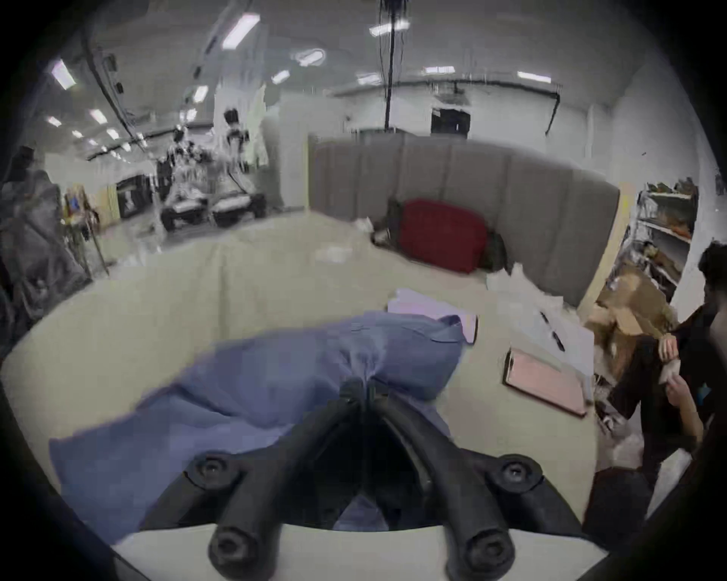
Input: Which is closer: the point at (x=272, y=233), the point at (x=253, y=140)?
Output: point at (x=272, y=233)
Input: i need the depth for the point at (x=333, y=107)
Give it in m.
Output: 2.28
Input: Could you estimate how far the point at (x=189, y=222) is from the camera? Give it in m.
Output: 2.40
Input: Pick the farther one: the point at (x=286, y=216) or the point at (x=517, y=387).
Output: point at (x=286, y=216)
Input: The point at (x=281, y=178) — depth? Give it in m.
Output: 2.49
